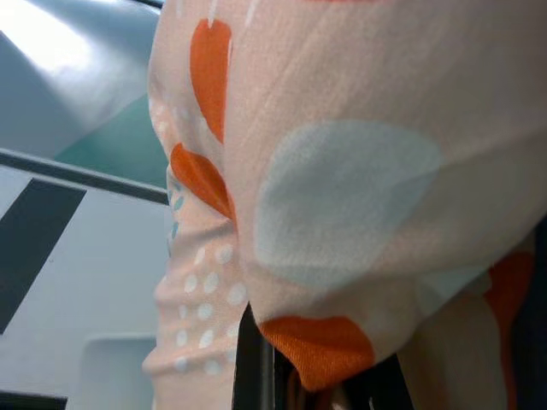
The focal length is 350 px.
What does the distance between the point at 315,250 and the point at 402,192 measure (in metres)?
0.018

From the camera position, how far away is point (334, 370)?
0.060 m

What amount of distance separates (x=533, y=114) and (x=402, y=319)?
0.139 ft

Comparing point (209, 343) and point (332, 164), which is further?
point (209, 343)

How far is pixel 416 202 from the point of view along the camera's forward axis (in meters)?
0.060

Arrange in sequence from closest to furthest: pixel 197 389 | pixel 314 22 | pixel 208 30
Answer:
pixel 314 22
pixel 208 30
pixel 197 389

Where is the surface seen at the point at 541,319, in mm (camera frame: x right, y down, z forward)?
(82, 36, 106)

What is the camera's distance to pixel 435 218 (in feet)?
0.199

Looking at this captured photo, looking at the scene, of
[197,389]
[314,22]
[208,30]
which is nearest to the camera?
[314,22]

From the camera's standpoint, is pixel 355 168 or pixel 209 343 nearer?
pixel 355 168

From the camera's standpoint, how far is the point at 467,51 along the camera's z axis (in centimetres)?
5.6

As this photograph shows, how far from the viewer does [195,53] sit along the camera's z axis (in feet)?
0.283

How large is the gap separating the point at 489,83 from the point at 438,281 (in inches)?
1.42

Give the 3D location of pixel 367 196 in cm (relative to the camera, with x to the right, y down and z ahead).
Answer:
(1.7, -0.1, 6.1)

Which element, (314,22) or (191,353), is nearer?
(314,22)

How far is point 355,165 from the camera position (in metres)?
0.061

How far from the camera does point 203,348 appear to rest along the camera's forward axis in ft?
0.396

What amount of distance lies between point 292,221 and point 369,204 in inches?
0.55

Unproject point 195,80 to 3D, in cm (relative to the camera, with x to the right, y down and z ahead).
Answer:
(-2.0, -3.1, 8.9)

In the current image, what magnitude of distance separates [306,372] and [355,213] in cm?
2.9

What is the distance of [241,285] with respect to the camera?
120 millimetres

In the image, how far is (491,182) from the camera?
6.1 cm

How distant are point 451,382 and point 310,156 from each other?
0.073 meters
